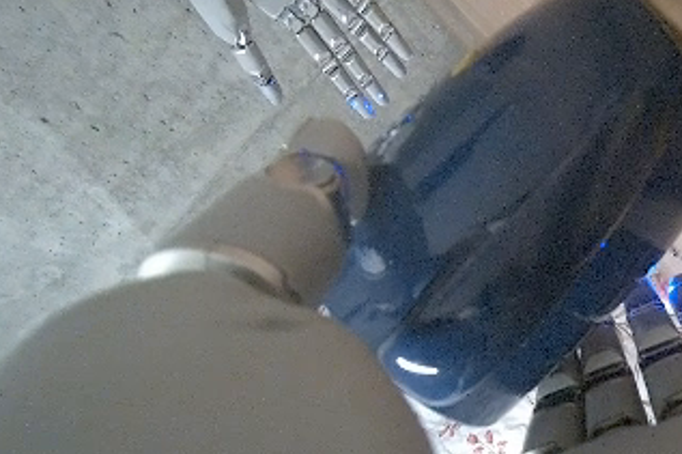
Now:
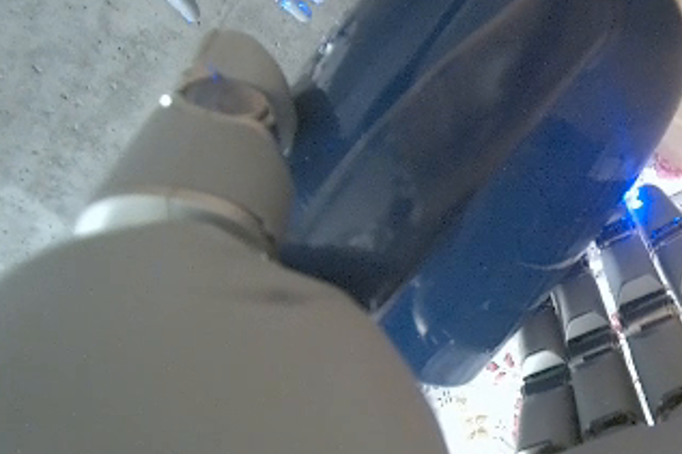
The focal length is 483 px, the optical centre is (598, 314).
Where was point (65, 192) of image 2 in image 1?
[140, 198]
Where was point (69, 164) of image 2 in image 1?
[151, 175]
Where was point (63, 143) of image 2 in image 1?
[151, 157]
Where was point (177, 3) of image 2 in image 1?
[266, 90]
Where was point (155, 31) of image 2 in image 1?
[252, 81]
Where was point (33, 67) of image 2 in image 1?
[145, 95]
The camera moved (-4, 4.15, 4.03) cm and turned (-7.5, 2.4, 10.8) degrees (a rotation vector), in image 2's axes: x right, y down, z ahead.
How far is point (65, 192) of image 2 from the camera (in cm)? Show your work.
Match in image 1: (140, 198)
Lens distortion: small, but non-square pixels can throw off triangulation
Depth by eye ≈ 83.0 cm
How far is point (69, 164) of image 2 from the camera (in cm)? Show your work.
Match in image 1: (151, 175)
Lens distortion: small, but non-square pixels can throw off triangulation
Depth by eye ≈ 81.1 cm
